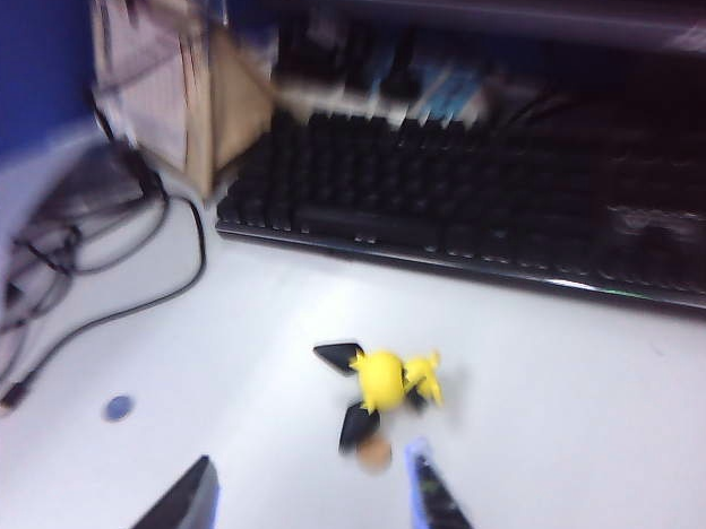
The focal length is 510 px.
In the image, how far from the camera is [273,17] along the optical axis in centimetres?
43.4

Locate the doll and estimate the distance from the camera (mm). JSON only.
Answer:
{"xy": [389, 375], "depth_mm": 299}

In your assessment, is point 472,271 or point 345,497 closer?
point 345,497

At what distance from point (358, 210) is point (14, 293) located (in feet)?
0.935

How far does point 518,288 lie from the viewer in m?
0.355

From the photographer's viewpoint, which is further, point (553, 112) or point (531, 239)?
point (553, 112)

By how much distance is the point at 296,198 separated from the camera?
1.313 feet

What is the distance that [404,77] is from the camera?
0.463 meters

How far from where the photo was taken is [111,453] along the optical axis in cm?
32.2

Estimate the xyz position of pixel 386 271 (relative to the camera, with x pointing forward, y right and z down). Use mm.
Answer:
(383, 25, 5)

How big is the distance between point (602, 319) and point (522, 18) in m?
0.193

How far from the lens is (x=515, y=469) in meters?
0.278

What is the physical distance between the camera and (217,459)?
0.309m

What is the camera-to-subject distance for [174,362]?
359 mm

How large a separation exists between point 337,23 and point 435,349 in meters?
0.280

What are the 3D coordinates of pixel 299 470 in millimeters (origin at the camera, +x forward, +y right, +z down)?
(296, -31, 118)

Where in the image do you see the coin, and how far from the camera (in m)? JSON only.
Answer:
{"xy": [375, 453], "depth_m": 0.296}

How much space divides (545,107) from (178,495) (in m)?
0.406
